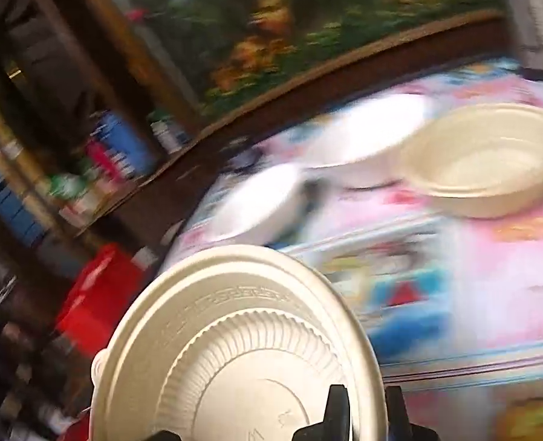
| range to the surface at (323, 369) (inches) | 5.6 |
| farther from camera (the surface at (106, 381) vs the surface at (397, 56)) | surface at (397, 56) |
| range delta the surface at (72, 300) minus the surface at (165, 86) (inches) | -25.1 |
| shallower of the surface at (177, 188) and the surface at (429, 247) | surface at (429, 247) |
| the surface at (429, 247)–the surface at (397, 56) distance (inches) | 43.4 |
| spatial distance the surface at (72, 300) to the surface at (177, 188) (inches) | 33.7 |
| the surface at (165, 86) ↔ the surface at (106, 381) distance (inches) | 61.2 |
